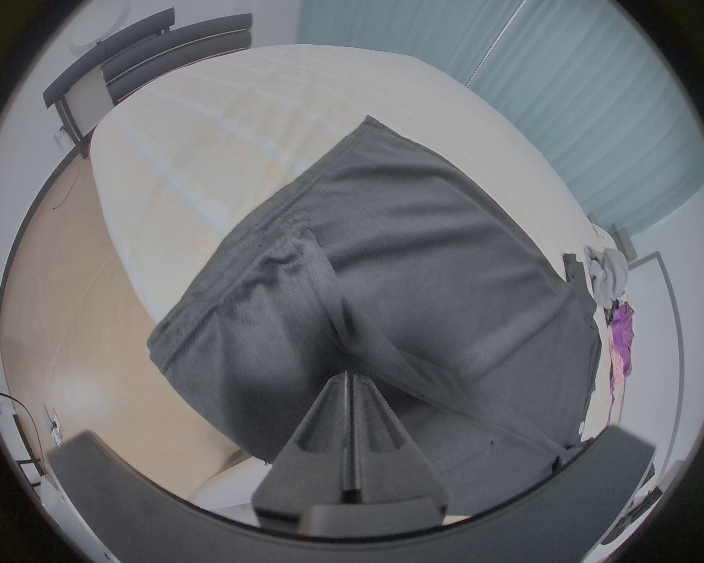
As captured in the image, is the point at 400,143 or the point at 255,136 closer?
the point at 255,136

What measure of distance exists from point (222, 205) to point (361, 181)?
0.108 metres

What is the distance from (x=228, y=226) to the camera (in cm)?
11.2

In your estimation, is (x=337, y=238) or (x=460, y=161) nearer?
(x=337, y=238)

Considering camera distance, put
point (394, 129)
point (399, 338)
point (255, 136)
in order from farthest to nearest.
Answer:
point (394, 129) → point (255, 136) → point (399, 338)

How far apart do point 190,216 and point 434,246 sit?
0.605 feet

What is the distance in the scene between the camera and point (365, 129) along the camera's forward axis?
6.79 inches

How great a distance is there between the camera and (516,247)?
0.176 metres

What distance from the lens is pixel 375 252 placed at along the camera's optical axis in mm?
127

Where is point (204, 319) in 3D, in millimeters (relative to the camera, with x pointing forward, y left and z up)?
(93, 85, -22)

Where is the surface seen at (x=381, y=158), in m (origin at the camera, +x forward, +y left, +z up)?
(0.159, -0.029, 0.115)

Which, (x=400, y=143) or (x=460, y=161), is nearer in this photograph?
(x=400, y=143)

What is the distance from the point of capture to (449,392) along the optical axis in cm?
11.7

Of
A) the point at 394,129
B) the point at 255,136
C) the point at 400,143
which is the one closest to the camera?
the point at 255,136

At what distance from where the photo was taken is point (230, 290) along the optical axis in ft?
0.325

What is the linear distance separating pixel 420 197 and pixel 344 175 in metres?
0.068

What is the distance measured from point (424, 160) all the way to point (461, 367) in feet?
0.640

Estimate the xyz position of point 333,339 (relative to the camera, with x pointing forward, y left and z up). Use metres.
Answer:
(0.108, 0.010, -0.034)

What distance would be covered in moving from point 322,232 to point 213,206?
8.3cm

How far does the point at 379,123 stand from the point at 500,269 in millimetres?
206

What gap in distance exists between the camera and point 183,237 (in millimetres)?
102

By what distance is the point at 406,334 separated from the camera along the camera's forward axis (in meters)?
0.116

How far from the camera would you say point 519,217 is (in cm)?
21.6
